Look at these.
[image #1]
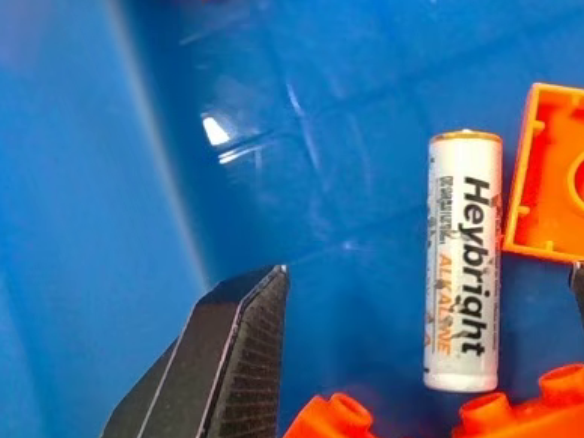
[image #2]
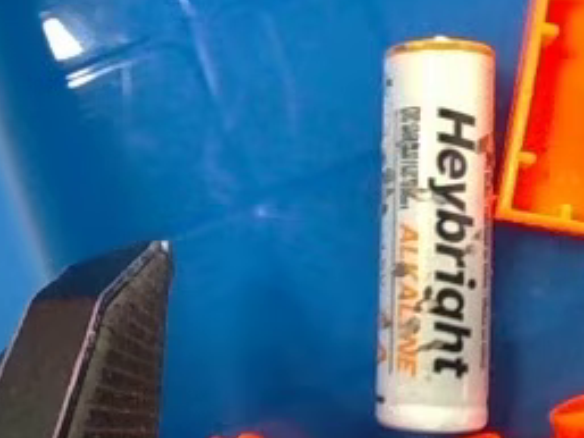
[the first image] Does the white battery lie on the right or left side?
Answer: right
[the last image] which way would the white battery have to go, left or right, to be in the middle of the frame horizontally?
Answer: left
